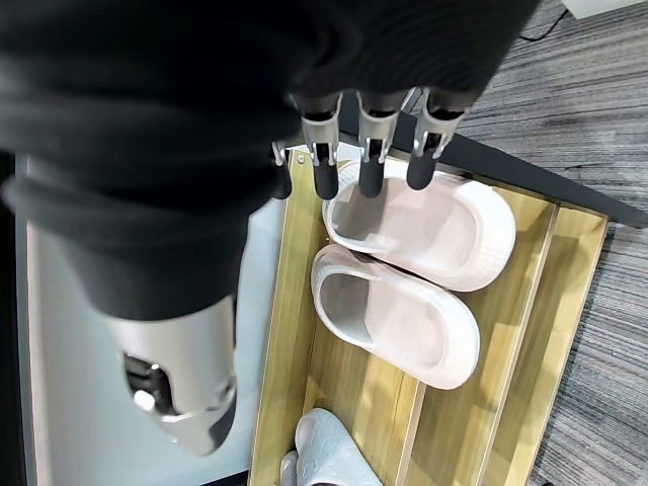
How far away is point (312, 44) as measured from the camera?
52 mm

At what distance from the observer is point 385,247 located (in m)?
0.283

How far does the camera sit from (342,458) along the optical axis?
1.127 feet

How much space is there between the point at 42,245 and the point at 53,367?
118 mm

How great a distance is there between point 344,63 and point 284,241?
0.303 m

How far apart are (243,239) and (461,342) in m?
0.208

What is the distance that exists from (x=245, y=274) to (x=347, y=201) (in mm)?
146

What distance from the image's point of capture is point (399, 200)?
275mm

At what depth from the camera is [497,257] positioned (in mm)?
208

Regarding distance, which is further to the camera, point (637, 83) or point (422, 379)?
point (637, 83)

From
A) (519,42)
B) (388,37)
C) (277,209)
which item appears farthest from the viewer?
(519,42)

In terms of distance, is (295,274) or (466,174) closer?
(466,174)

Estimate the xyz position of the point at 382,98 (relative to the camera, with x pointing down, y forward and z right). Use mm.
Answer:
(-58, 113, 26)

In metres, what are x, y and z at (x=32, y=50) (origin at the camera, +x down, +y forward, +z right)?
(-0.025, 0.036, -0.033)

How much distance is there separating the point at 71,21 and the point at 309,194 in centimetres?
33.5

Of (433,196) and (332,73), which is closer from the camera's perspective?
(332,73)

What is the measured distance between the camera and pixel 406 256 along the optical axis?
267mm

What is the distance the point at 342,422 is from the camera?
38.5cm

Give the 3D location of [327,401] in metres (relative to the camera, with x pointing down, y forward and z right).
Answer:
(0.185, 0.412, 0.021)

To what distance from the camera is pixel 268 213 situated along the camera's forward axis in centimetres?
34.8

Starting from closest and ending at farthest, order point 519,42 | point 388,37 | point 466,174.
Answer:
point 388,37, point 466,174, point 519,42

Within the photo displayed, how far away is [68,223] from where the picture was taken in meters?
0.045

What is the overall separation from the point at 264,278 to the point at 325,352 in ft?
0.427
